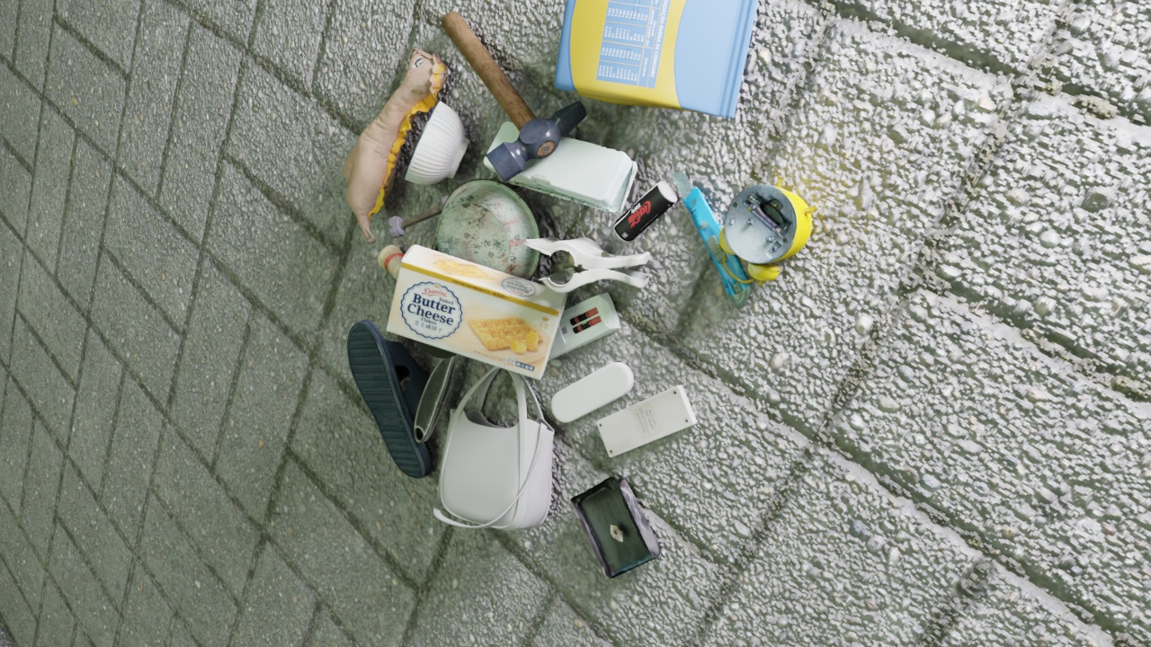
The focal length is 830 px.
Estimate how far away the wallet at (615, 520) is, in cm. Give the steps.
Edge pixels: (597, 484), (636, 567)
Physical size: about 11.7 cm
Apparent size = sqrt((636 - 597)^2 + (567 - 484)^2) = 92 px
Depth = focal length * physical size / apparent size = 830 * 11.7 / 92 = 105.6 cm
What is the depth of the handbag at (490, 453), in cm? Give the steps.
Edge pixels: (493, 368), (494, 528)
Physical size: about 22.2 cm
Apparent size = sqrt((494 - 493)^2 + (528 - 368)^2) = 160 px
Depth = focal length * physical size / apparent size = 830 * 22.2 / 160 = 115.2 cm
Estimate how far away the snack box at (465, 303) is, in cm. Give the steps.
Edge pixels: (394, 287), (554, 338)
Physical size: about 21.2 cm
Apparent size = sqrt((554 - 394)^2 + (338 - 287)^2) = 168 px
Depth = focal length * physical size / apparent size = 830 * 21.2 / 168 = 104.7 cm
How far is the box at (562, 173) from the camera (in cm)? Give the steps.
Edge pixels: (490, 145), (632, 187)
Physical size: about 18.0 cm
Apparent size = sqrt((632 - 490)^2 + (187 - 145)^2) = 148 px
Depth = focal length * physical size / apparent size = 830 * 18.0 / 148 = 100.9 cm
